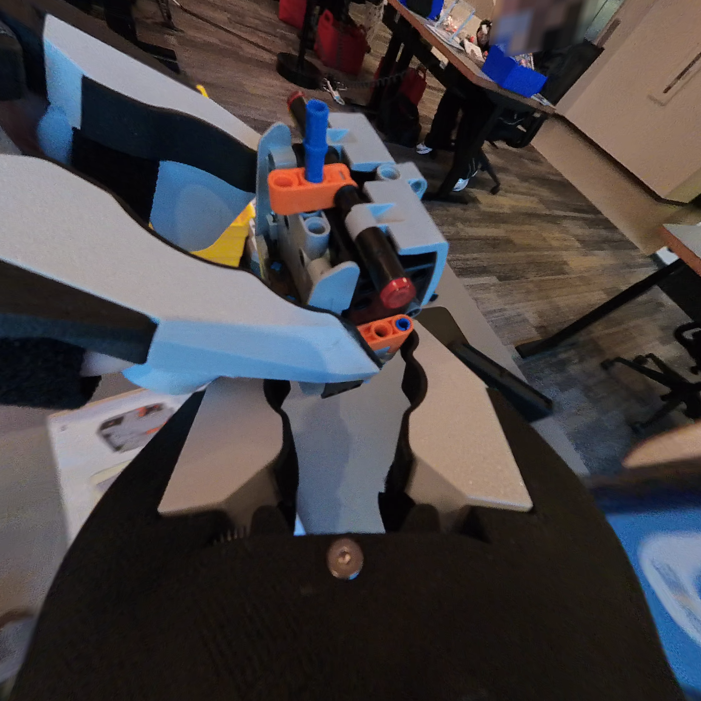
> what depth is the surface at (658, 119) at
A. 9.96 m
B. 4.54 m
B. 4.54 m
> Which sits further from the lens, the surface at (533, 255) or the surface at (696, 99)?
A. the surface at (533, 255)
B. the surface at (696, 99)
B. the surface at (696, 99)
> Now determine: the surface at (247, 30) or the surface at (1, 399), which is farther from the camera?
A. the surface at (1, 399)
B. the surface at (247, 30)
B. the surface at (247, 30)
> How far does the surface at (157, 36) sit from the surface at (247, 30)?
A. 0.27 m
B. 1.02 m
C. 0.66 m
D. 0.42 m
B. 1.02 m
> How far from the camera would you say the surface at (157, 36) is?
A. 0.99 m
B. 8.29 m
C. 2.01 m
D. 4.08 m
C. 2.01 m
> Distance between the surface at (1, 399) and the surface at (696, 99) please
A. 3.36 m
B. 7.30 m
B. 7.30 m
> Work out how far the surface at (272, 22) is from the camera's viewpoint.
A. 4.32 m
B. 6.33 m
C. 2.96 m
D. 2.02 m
C. 2.96 m
